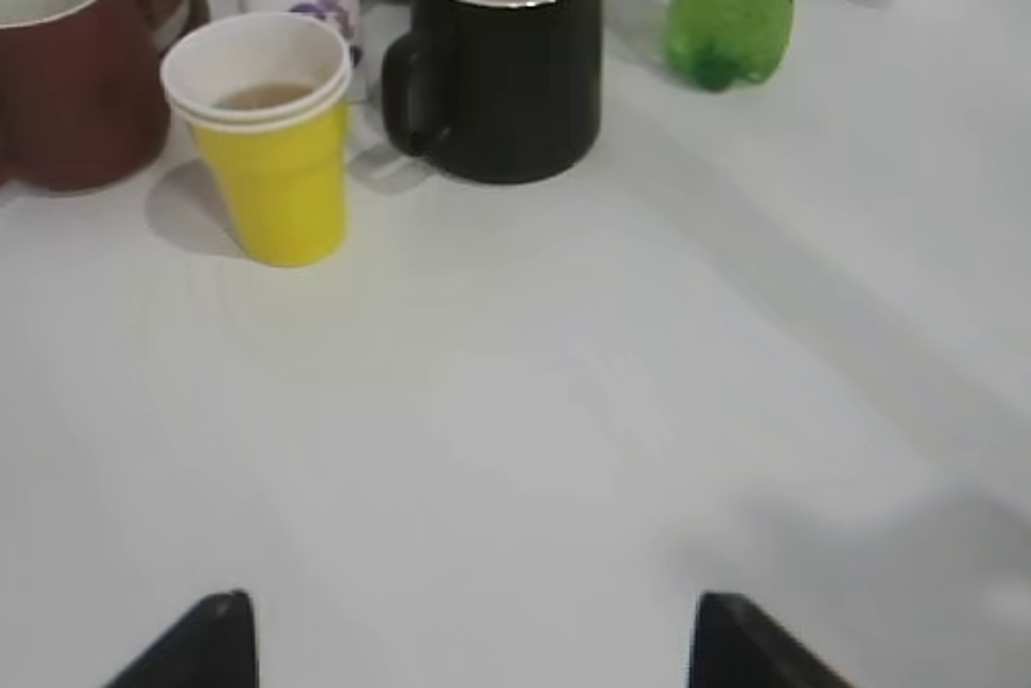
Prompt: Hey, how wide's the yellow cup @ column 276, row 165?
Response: 5.9 centimetres

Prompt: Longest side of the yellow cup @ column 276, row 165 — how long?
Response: 9.8 centimetres

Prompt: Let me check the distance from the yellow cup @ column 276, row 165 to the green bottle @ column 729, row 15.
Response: 23.7 centimetres

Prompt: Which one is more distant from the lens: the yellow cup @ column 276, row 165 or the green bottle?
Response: the green bottle

